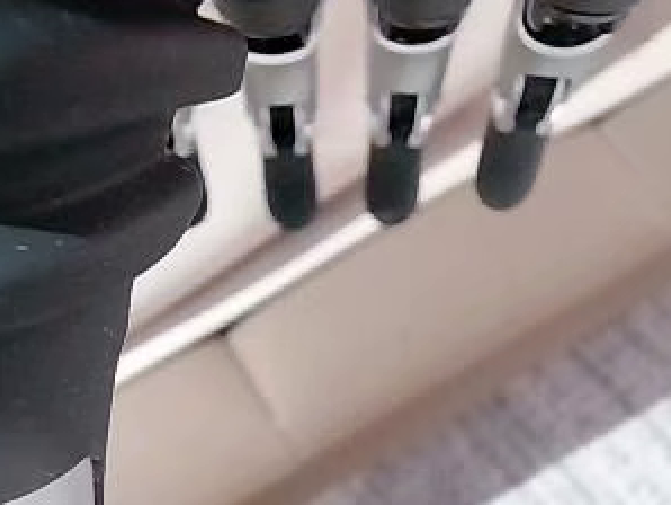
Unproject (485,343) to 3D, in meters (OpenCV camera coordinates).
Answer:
(0.076, 0.047, 0.362)

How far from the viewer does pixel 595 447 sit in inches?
21.82

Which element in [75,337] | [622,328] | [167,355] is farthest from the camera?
[622,328]

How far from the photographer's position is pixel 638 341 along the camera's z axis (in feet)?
1.959

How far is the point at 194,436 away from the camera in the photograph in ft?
1.086

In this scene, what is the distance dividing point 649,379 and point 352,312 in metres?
0.340

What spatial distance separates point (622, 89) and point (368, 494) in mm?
328

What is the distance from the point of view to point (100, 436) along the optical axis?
0.067 m

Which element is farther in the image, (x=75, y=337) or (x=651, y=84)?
(x=651, y=84)

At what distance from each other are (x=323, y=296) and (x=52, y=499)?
0.296 meters

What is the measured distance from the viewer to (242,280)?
34.4cm

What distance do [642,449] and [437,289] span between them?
0.985ft

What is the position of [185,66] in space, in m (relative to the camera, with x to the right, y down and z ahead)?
(-0.013, -0.015, 0.063)

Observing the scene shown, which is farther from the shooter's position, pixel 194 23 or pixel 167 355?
pixel 167 355

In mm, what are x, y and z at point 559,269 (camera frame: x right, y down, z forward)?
(113, 10, 373)

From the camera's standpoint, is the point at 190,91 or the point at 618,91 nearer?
the point at 190,91

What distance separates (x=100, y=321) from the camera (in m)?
0.061

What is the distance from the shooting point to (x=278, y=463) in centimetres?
33.5

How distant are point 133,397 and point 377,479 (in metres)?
0.273

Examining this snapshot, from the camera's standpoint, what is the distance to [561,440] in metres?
0.559

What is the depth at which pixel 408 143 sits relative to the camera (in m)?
0.171

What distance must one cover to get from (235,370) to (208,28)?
0.289 m

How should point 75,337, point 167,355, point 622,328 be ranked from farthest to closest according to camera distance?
point 622,328 → point 167,355 → point 75,337
